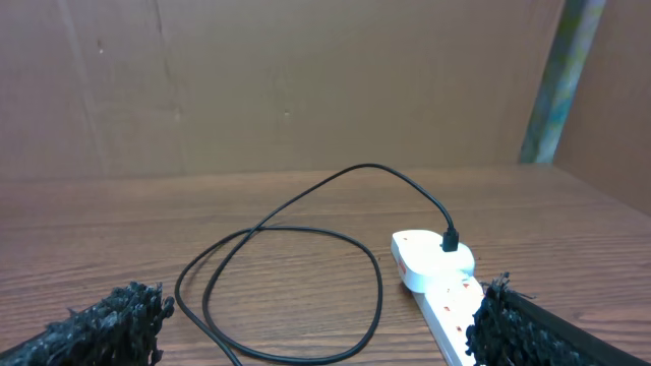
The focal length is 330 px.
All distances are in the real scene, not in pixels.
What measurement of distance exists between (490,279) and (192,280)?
33.4 cm

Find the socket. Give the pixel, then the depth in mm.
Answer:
(447,299), 302 mm

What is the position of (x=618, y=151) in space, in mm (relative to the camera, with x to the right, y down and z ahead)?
(488, -49, 539)

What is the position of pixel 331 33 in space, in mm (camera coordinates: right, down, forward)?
(14, -246, 546)

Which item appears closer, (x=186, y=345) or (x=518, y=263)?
(x=186, y=345)

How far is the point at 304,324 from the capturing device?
12.31 inches

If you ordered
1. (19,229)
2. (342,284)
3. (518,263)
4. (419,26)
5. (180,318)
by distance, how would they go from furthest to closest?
(419,26), (19,229), (518,263), (342,284), (180,318)

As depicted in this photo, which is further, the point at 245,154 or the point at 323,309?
the point at 245,154

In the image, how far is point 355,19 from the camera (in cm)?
54.1

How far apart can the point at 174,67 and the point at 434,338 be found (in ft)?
1.770

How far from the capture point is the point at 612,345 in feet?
0.962

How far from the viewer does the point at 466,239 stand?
437 millimetres

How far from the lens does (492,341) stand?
8.8 cm

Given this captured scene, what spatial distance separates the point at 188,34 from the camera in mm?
526

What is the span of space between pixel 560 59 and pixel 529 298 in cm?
49.7

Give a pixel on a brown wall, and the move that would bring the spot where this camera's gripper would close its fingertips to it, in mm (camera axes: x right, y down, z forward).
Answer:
(304,82), offset (-31, -207, 481)

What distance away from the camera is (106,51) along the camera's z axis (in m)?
0.523

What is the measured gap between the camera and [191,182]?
1.948ft

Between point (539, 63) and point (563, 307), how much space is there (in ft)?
1.520
